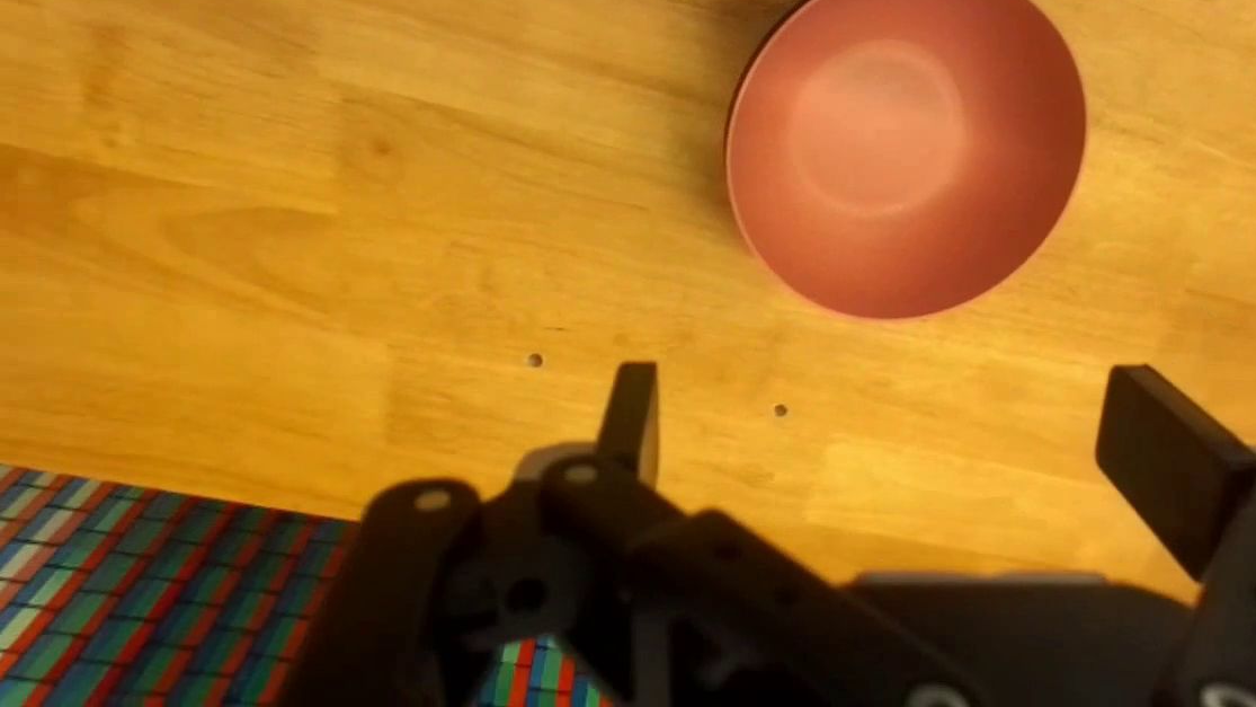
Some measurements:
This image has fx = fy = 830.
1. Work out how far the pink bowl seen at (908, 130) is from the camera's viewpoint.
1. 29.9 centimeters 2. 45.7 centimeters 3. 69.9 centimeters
2. 45.7 centimeters
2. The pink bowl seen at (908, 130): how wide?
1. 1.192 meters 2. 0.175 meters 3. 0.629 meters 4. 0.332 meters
2. 0.175 meters
